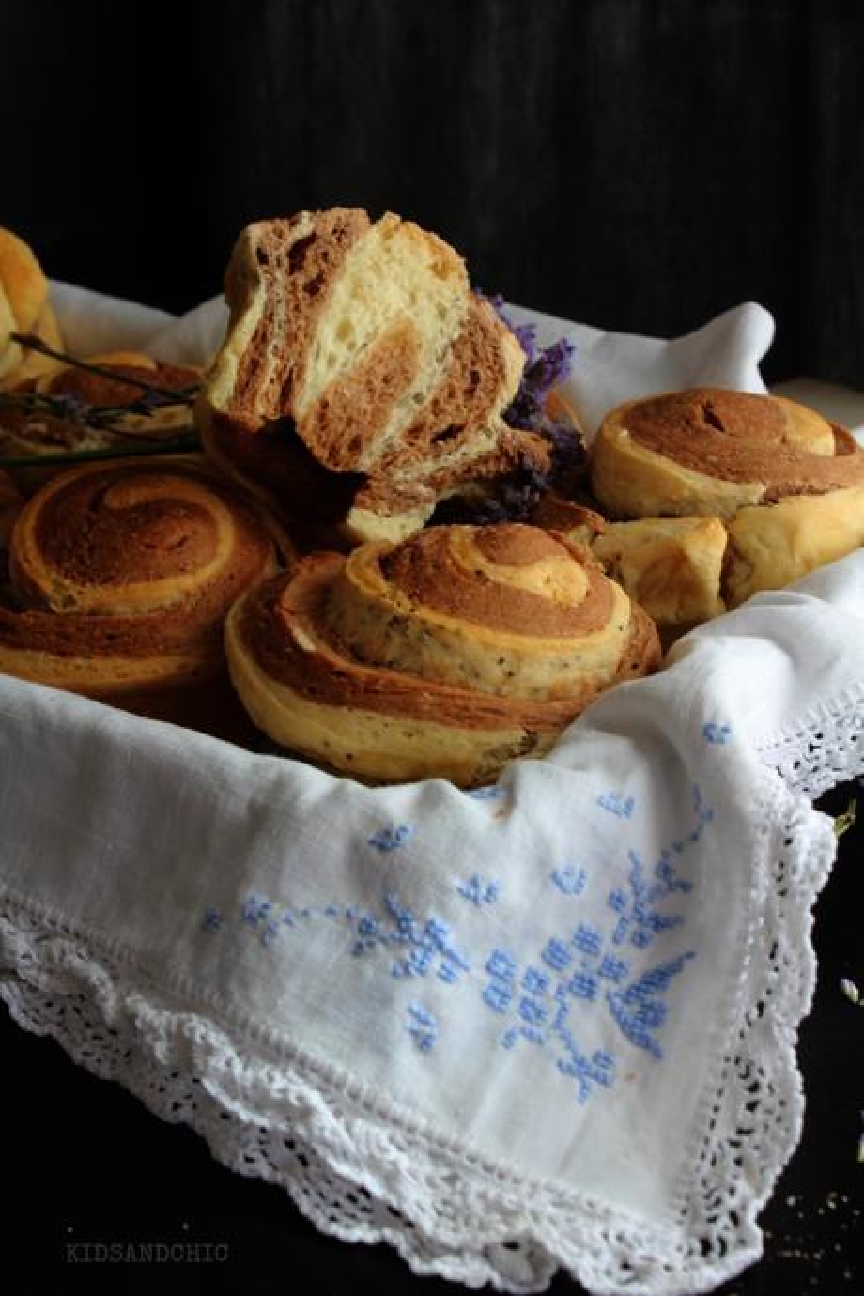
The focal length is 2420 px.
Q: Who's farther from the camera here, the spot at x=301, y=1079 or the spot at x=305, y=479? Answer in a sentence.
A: In terms of distance to the camera, between the spot at x=301, y=1079 and the spot at x=305, y=479 the larger belongs to the spot at x=305, y=479.
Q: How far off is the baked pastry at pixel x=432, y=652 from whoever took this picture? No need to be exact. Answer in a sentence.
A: The baked pastry at pixel x=432, y=652 sits 21 inches from the camera.
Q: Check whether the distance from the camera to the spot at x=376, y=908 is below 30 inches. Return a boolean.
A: True
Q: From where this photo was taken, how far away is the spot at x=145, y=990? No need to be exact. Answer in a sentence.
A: From where the picture was taken, the spot at x=145, y=990 is about 19 inches away.
